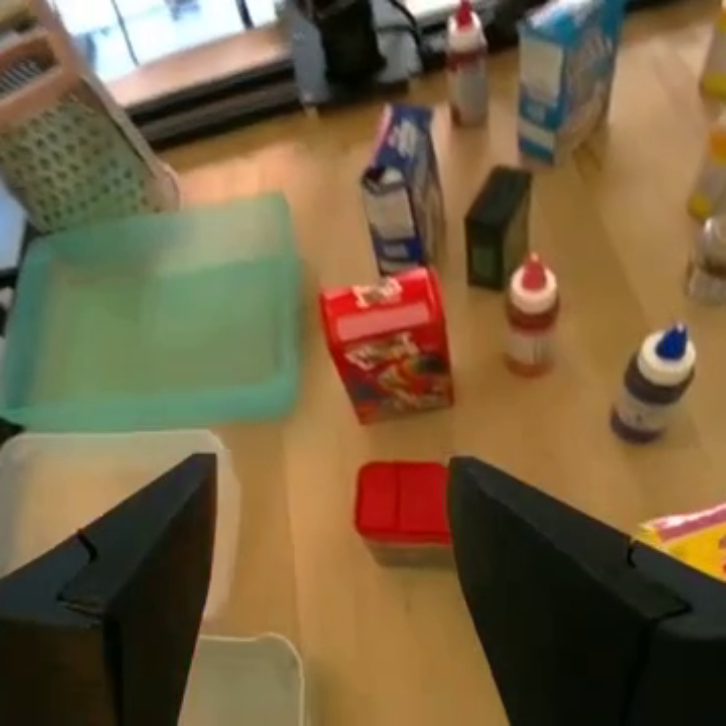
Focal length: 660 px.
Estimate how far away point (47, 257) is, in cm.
61.1
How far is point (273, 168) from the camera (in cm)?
66.9
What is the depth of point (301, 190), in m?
0.641
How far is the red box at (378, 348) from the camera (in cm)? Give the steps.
Real size ~ 7.0 cm
Endpoints: (334, 358), (444, 334)
Size in pixels = sqrt((444 - 334)**2 + (358 - 334)**2) = 113 px
Depth = focal length * real size / size in pixels = 660 * 7.0 / 113 = 40.9 cm
